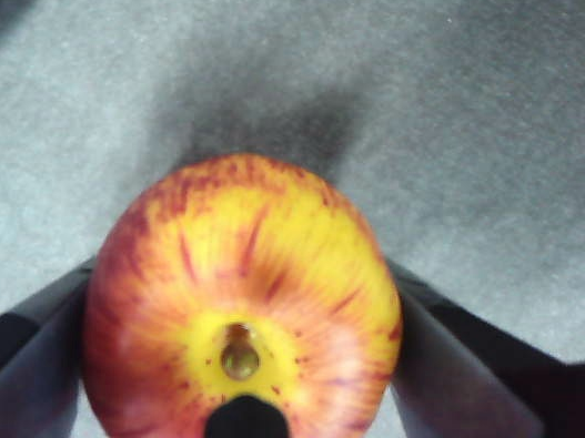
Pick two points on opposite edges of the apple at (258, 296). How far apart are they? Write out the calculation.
Physical size ≈ 6.0 cm
Opposite edges: (88, 296), (397, 296)
Size in pixels = 397 - 88 = 309 px
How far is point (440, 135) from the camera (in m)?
0.15
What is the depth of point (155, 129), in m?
0.14
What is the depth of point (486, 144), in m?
0.15
